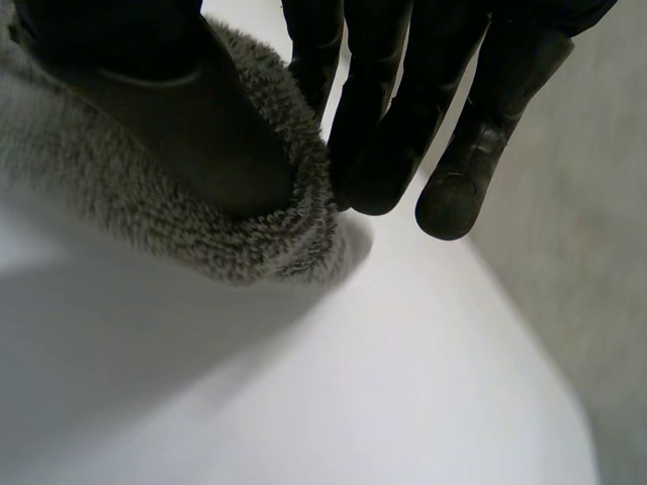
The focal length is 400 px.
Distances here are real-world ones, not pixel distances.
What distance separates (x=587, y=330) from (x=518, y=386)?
0.179 metres

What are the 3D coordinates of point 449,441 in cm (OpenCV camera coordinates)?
(11.8, 18.5, 36.2)

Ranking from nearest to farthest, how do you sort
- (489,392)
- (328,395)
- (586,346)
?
(328,395) → (489,392) → (586,346)

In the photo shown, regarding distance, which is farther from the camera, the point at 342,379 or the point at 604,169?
the point at 604,169

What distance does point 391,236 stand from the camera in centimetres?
45.2

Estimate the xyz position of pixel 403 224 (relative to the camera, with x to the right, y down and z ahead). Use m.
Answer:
(0.103, -0.018, 0.492)

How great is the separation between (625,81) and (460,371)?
430 millimetres

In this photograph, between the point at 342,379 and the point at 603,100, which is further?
the point at 603,100

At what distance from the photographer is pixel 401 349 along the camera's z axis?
37.2cm

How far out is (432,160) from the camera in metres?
0.645

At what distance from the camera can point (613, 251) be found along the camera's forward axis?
551mm

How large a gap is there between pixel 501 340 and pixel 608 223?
222mm

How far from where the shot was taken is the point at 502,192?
1.983 ft

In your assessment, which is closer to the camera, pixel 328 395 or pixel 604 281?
pixel 328 395

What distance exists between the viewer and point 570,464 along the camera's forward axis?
1.640 feet

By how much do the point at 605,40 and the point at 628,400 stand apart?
50.5 cm

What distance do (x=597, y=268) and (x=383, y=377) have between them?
41.6cm

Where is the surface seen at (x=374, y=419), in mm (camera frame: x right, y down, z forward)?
(43, 142, 312)

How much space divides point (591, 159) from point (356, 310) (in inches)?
16.82

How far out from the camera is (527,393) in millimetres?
509

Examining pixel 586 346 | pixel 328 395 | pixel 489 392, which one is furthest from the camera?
pixel 586 346

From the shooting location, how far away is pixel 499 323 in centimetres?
55.0

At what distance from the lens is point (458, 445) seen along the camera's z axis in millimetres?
368
